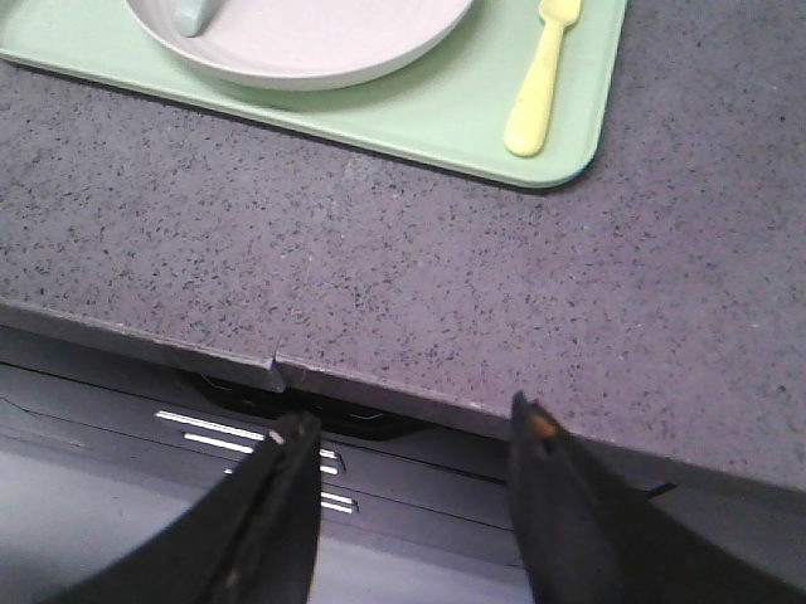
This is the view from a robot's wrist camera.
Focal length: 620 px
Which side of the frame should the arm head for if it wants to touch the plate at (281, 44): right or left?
left

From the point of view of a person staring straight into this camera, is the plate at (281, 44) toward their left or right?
right

